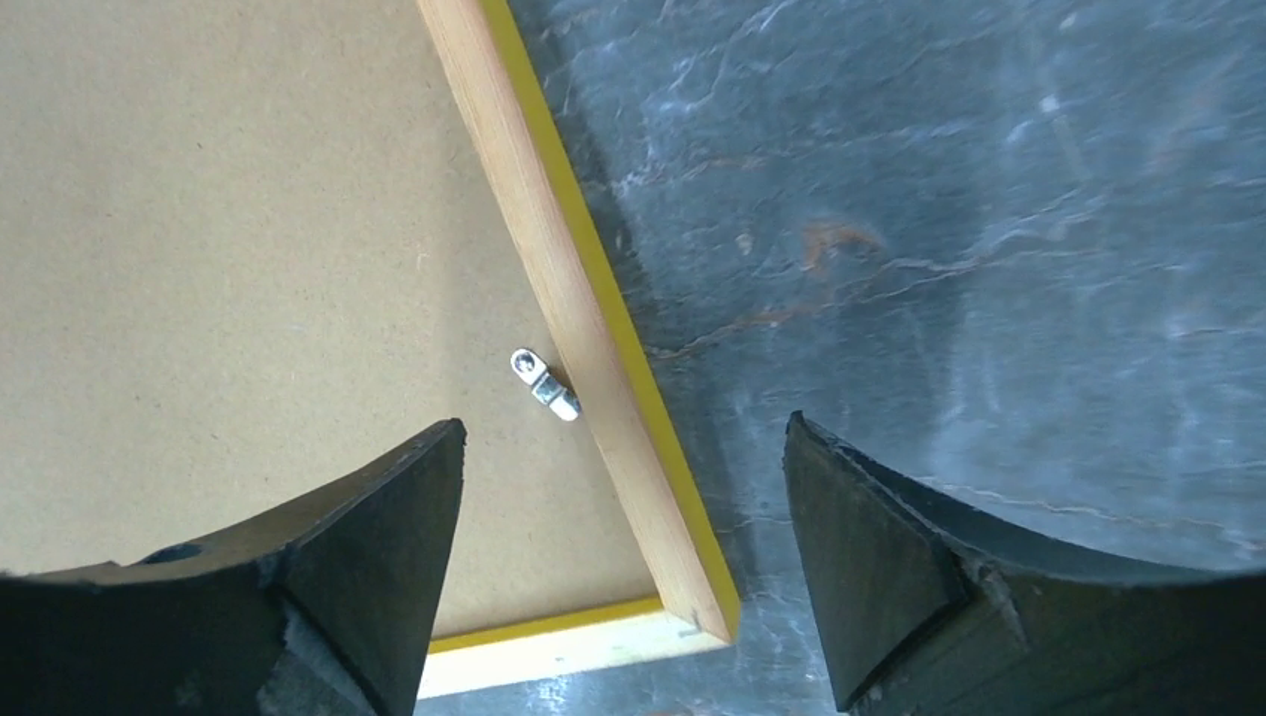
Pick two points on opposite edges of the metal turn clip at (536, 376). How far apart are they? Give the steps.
Physical size ≈ 2.6 cm
Edge pixels: (514, 352), (575, 418)
Apparent size = √((575 - 514)² + (418 - 352)²) = 90 px
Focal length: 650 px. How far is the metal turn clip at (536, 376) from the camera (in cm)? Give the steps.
Distance = focal length · physical size / apparent size = 650 · 2.6 / 90 = 18.8 cm
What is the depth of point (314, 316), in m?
0.200
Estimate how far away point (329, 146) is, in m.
0.184
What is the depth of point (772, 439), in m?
0.177
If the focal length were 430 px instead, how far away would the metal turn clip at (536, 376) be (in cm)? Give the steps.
Distance = focal length · physical size / apparent size = 430 · 2.6 / 90 = 12.4 cm
